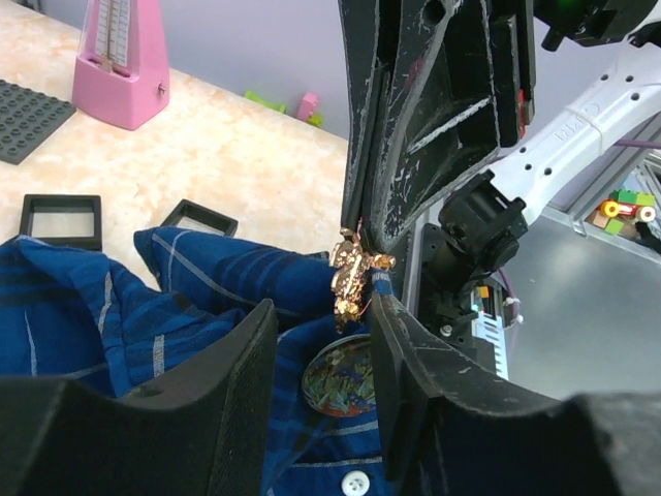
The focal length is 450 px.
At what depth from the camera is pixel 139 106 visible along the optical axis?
0.581m

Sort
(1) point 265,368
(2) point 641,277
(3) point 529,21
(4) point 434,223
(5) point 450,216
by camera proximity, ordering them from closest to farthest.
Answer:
(1) point 265,368, (3) point 529,21, (5) point 450,216, (4) point 434,223, (2) point 641,277

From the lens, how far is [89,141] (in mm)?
552

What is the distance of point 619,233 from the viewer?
2.670ft

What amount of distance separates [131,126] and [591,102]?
54.1 centimetres

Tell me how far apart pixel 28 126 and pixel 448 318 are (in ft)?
1.791

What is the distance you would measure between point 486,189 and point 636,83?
0.545 ft

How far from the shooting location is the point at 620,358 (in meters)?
0.589

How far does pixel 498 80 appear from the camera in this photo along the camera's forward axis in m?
0.174

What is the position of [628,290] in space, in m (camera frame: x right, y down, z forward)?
(0.476, 0.069, 0.708)

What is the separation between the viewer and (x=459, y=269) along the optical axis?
1.705ft

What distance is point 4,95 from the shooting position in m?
0.543

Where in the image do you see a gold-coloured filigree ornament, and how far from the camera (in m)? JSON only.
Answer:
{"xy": [353, 271], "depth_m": 0.148}

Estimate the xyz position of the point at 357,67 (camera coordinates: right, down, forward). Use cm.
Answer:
(1.0, -6.6, 16.2)

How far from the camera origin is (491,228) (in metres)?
0.460

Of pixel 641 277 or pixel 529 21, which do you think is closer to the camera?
pixel 529 21

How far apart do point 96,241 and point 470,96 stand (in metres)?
0.382

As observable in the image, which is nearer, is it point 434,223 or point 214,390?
point 214,390

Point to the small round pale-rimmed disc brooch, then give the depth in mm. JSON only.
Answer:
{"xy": [341, 374], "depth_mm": 159}
